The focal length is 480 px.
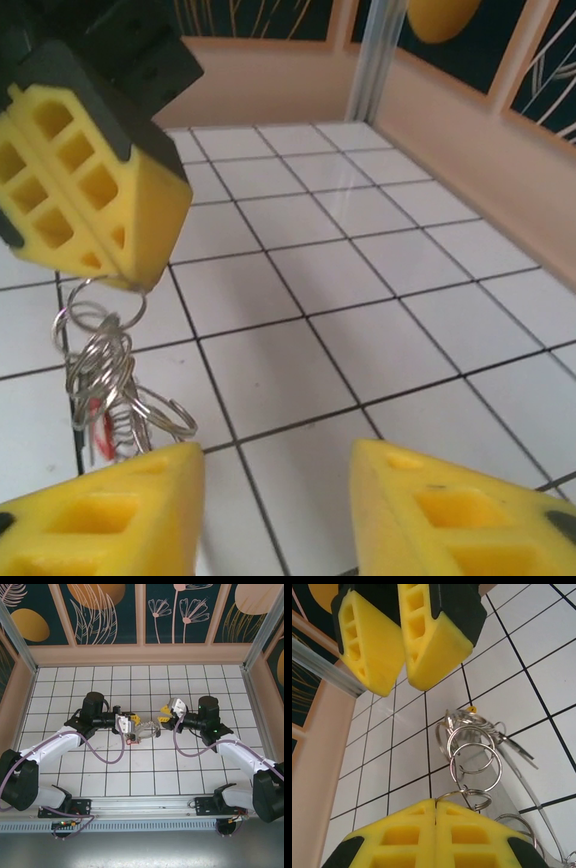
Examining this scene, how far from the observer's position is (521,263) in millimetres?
543

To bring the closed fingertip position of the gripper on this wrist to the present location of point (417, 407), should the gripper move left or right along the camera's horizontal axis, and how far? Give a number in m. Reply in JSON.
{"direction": "right", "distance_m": 0.101}

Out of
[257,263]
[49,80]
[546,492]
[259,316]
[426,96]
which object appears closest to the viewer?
[49,80]

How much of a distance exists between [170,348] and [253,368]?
6.9cm

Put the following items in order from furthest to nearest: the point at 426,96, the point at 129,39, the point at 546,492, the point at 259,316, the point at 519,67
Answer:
1. the point at 426,96
2. the point at 519,67
3. the point at 259,316
4. the point at 546,492
5. the point at 129,39

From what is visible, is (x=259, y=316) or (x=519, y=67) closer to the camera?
(x=259, y=316)

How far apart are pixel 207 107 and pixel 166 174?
653mm

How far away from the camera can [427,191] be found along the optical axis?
0.65 m

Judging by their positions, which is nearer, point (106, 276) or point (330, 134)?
point (106, 276)

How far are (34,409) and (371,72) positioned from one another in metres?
0.73

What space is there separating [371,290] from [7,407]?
323 mm

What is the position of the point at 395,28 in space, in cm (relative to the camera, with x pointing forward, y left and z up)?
(75.5, -16.9, 41.0)

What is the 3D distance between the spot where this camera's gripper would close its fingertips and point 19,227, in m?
0.10

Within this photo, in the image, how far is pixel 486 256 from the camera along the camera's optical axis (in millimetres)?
544

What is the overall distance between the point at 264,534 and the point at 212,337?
0.16 metres

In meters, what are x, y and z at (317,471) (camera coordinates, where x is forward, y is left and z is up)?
(0.315, -0.019, -0.123)

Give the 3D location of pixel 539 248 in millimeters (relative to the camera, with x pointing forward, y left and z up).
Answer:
(591, -307, 48)

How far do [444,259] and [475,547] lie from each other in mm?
497

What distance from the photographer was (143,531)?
0.06 meters

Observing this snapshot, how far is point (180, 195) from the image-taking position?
0.491ft

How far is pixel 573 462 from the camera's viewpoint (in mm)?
352

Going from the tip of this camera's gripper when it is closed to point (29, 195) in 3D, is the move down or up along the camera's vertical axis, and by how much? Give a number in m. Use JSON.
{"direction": "up", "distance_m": 0.063}

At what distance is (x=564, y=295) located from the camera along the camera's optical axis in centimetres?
50.7

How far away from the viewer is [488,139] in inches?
25.05

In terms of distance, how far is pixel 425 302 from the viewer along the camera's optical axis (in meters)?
0.47

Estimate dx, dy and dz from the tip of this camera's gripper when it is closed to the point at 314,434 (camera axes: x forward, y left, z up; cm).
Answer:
(24.3, -2.0, -6.9)

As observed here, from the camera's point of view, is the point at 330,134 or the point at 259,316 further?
the point at 330,134
